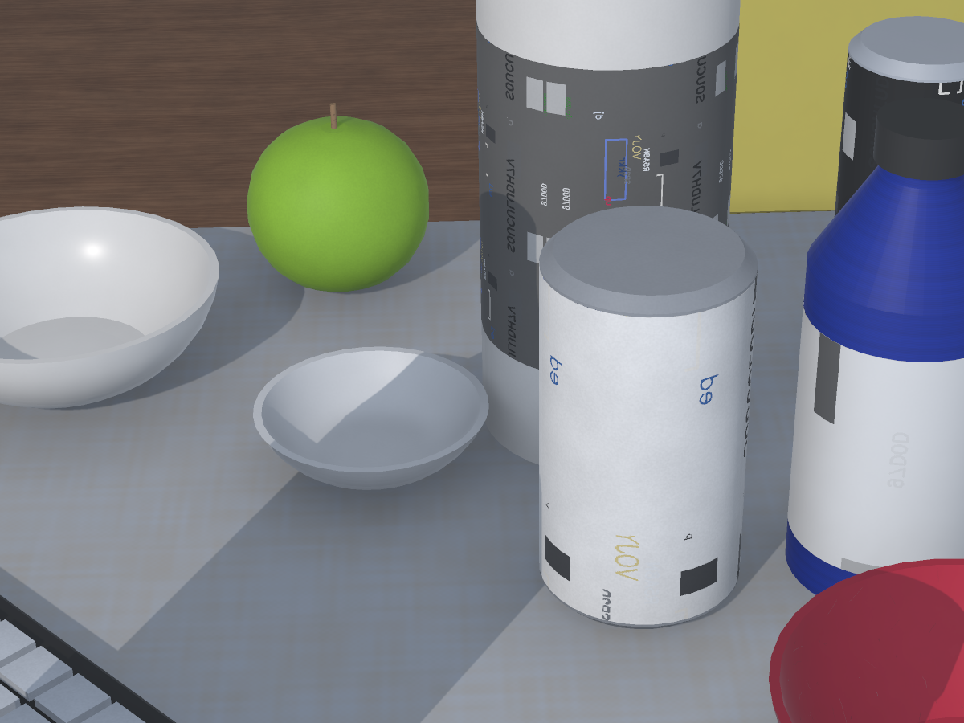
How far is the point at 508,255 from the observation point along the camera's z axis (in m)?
0.72

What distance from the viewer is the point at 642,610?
2.160 ft

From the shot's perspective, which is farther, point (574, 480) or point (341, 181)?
point (341, 181)

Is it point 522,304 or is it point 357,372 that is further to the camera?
point 357,372

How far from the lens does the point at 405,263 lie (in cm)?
85.0

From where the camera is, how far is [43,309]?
2.748 ft

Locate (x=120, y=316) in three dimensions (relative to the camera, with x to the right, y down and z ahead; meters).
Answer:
(-0.145, -0.018, 0.835)

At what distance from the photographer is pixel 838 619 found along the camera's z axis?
0.62m

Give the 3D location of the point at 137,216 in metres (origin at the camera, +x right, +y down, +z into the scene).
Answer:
(-0.138, -0.058, 0.838)

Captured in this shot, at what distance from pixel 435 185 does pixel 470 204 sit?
71 mm

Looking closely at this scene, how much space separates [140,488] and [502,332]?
0.14m

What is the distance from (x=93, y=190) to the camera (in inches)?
105.39

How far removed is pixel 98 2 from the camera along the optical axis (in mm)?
3249

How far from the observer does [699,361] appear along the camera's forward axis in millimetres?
615

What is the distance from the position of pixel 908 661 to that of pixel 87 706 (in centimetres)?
24.4

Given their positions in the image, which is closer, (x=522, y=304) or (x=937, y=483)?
(x=937, y=483)

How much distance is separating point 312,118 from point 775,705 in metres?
2.35
